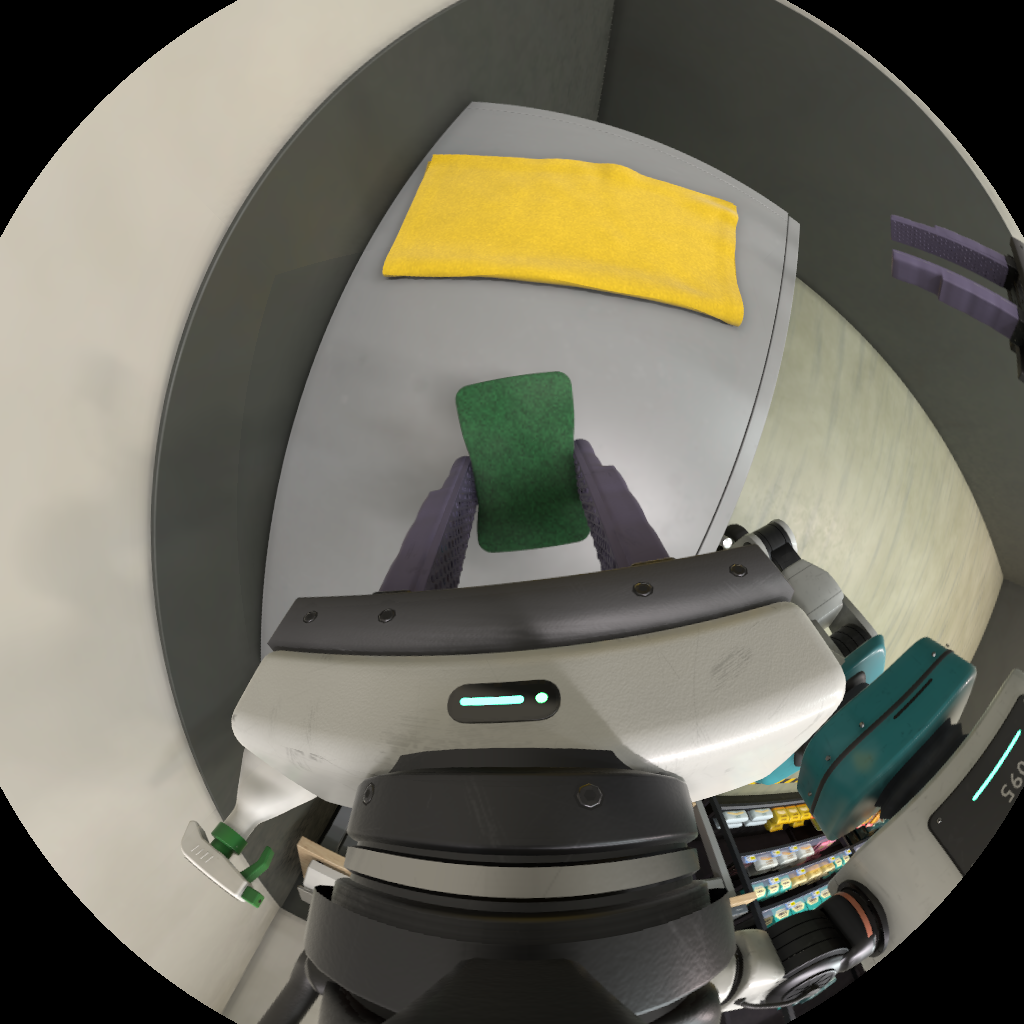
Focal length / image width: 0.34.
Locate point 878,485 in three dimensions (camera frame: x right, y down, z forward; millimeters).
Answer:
(1736, -126, 1000)

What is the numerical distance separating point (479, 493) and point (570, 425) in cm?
6.1

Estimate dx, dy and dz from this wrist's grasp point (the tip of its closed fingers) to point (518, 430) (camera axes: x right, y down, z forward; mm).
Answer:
(-4, -16, -23)

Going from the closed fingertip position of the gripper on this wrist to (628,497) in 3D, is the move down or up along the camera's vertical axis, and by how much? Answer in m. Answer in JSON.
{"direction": "down", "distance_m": 0.022}

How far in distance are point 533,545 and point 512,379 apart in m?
0.092

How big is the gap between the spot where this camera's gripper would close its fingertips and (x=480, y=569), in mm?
126

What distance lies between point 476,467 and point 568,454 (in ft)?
0.164

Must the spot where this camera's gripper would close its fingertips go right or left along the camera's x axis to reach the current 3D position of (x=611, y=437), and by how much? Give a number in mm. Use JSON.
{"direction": "right", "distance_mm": 74}

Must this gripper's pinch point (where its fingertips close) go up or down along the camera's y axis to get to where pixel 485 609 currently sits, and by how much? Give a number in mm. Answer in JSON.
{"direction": "down", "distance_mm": 48}

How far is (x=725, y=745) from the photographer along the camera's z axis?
38 mm

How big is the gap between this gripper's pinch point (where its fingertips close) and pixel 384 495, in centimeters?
14.9

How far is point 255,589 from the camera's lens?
31.4cm

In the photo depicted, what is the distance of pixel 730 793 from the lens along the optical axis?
134.5cm

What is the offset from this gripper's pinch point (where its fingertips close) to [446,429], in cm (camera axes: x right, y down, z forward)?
(-6.1, -4.1, 7.5)

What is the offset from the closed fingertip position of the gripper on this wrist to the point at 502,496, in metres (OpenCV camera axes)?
(-0.012, 0.019, -0.016)

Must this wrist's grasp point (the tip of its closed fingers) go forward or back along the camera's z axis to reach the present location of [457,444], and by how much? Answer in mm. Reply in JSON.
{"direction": "forward", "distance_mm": 77}

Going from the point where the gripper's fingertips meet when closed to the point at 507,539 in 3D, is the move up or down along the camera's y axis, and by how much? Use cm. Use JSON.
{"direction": "down", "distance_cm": 4.3}

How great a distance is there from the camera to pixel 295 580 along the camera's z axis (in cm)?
31.9

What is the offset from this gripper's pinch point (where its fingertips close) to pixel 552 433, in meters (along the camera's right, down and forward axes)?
(0.015, -0.014, -0.024)

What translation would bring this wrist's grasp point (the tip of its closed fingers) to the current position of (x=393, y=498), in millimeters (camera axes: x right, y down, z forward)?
(-111, 15, 89)
